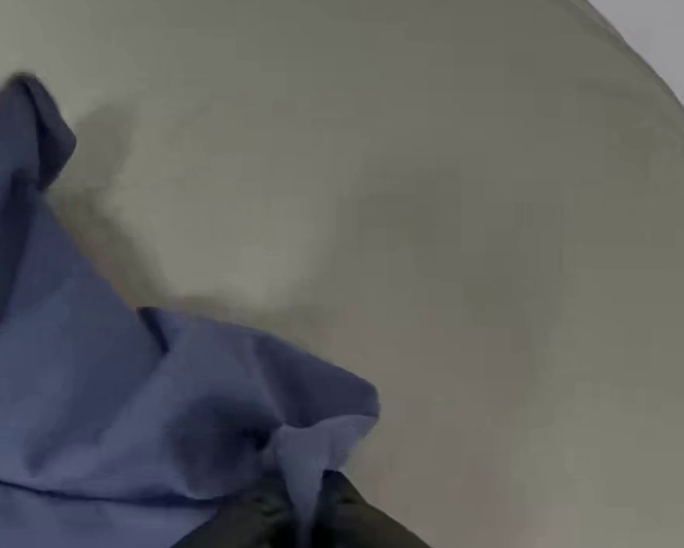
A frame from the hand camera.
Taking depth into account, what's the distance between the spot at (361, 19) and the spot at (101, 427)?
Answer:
9.7 in
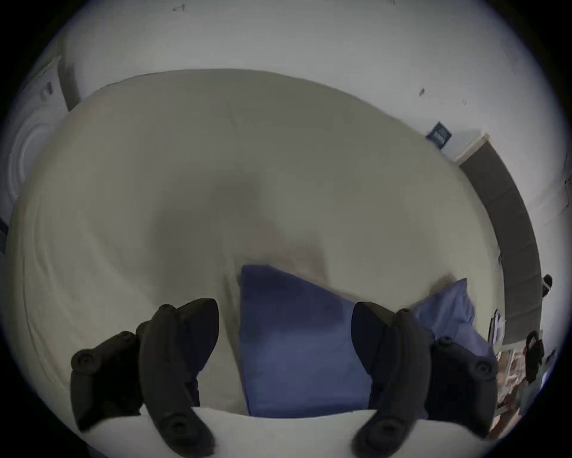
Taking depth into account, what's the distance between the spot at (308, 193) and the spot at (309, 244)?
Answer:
2.5 in
